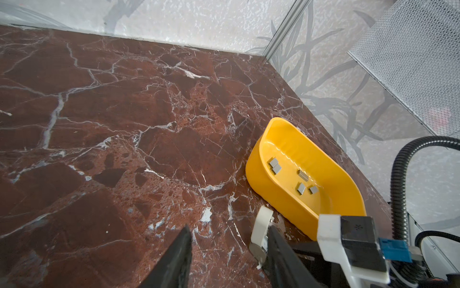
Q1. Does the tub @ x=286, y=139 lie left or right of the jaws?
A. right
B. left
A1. A

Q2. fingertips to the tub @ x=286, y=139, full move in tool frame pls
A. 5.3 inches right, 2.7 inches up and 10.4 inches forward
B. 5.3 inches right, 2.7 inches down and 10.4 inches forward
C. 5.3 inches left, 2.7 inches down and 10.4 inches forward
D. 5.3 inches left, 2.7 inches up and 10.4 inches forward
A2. B

